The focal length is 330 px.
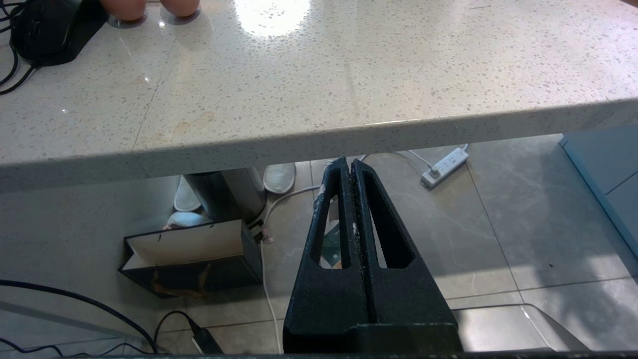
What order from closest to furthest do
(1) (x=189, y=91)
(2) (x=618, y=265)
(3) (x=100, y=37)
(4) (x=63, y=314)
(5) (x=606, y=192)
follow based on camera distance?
(1) (x=189, y=91), (3) (x=100, y=37), (4) (x=63, y=314), (2) (x=618, y=265), (5) (x=606, y=192)

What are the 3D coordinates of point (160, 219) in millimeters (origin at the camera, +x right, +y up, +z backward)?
(-493, -115, -1009)

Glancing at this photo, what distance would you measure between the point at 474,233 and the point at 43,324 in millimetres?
1173

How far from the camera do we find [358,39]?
32.9cm

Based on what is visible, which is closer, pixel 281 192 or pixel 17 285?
pixel 17 285

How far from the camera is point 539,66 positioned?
298 millimetres

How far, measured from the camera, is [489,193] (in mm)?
1165

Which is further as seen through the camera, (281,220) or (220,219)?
(281,220)

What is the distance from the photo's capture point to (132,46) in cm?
33.5

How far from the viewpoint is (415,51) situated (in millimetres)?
317

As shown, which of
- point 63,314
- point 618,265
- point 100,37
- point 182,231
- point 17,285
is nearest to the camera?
point 100,37

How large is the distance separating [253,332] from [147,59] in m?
0.858

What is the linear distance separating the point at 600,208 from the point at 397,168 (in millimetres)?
701

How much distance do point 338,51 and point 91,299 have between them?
81.0cm

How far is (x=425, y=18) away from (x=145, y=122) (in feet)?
0.979

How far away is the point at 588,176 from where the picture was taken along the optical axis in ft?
3.736

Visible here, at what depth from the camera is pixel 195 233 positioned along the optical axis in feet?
2.821

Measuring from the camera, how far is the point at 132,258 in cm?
84.9

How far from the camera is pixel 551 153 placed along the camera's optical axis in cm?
124.8

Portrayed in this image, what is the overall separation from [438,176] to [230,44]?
1.012 metres

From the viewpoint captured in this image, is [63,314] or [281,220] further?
[281,220]

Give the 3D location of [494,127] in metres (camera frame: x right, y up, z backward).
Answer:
(0.153, 0.048, -0.281)

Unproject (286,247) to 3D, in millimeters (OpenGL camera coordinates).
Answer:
(-110, -219, -1101)
